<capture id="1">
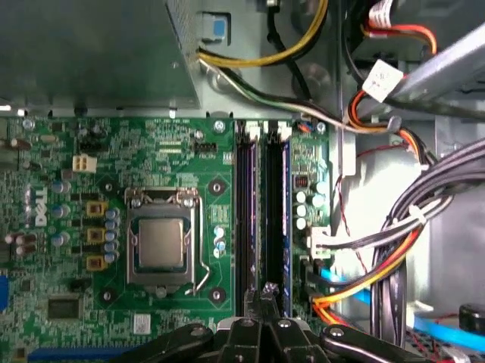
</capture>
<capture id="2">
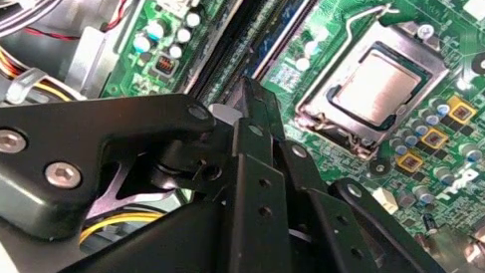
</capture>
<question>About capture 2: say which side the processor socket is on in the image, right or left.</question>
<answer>right</answer>
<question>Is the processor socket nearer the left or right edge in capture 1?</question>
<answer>left</answer>
